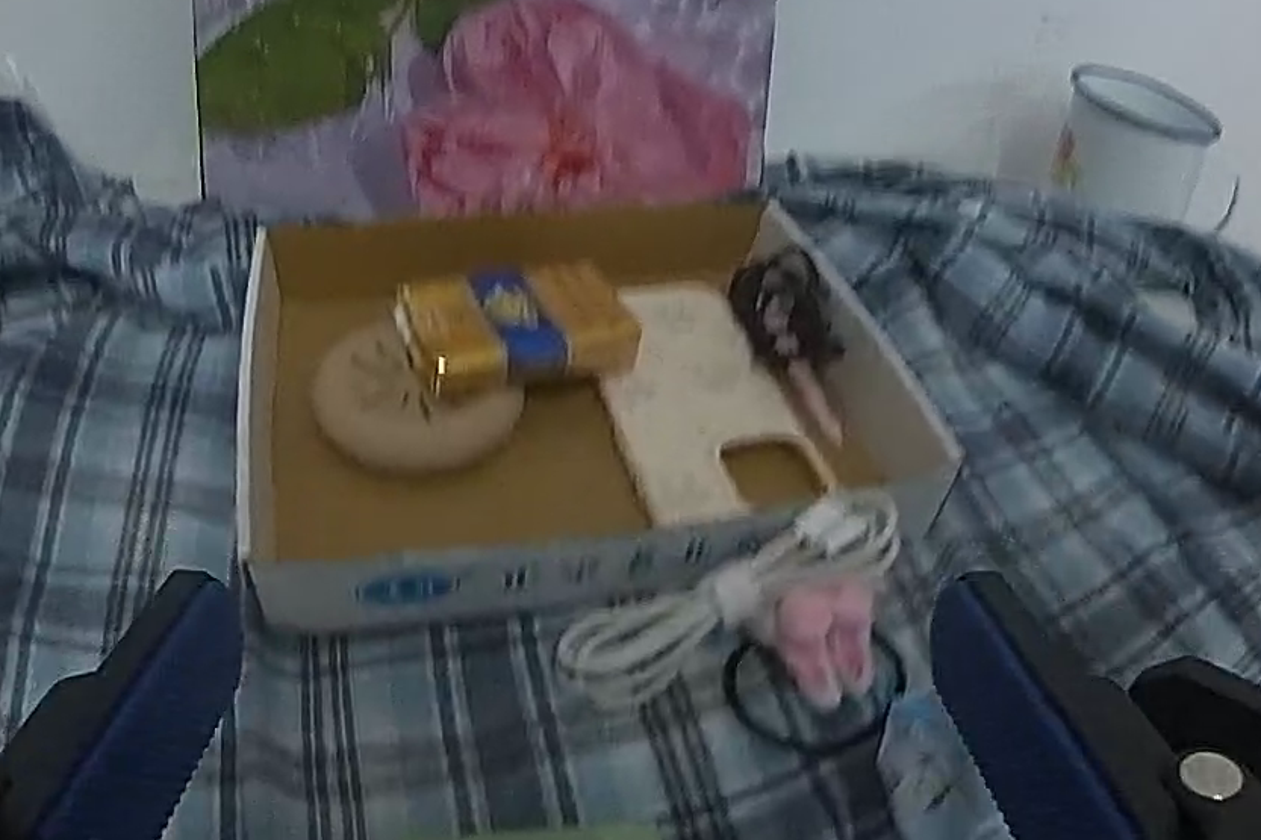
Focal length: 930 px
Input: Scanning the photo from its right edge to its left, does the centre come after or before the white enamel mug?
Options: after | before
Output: after
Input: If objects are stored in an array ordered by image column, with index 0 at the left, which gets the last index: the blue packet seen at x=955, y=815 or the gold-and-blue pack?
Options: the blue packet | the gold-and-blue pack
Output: the blue packet
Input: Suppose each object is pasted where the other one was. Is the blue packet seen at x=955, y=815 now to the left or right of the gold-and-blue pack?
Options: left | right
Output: left
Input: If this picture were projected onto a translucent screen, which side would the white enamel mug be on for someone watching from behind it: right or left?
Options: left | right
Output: left
